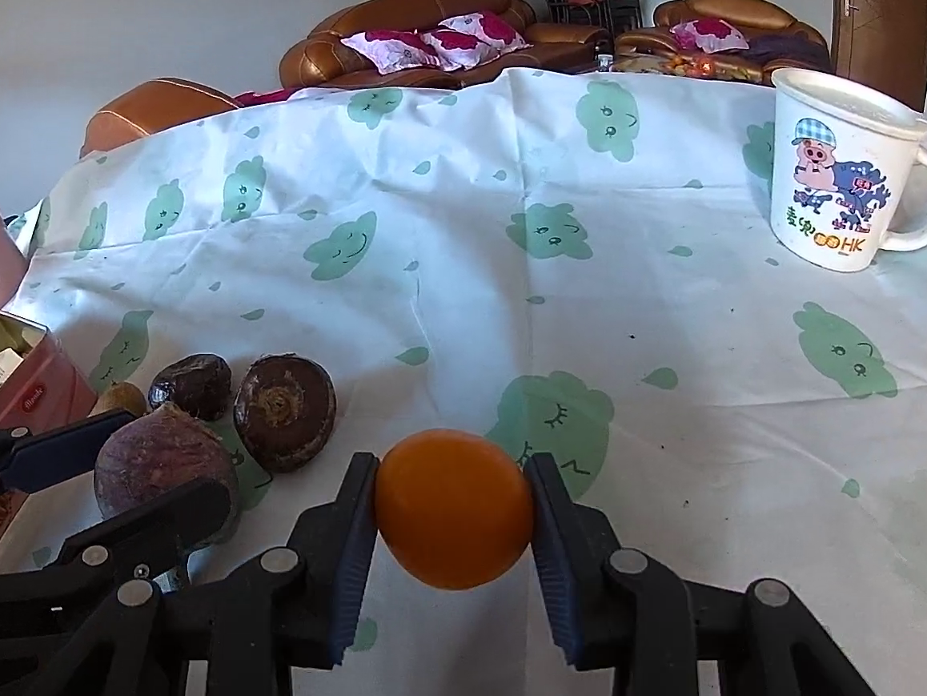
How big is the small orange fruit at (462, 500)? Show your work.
True size ≈ 3.4 cm
Edges: (385, 543), (519, 470)
Size in pixels = √((519 - 385)² + (543 - 470)²) = 153 px
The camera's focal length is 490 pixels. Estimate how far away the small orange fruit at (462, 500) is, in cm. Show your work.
Distance from the camera = focal length · true size / size in pixels = 490 · 3.4 / 153 = 10.9 cm
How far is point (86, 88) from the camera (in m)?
1.608
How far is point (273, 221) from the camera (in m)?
0.332
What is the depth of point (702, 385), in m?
0.172
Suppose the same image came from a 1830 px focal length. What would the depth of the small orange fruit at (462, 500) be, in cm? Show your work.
Distance from the camera = focal length · true size / size in pixels = 1830 · 3.4 / 153 = 40.7 cm
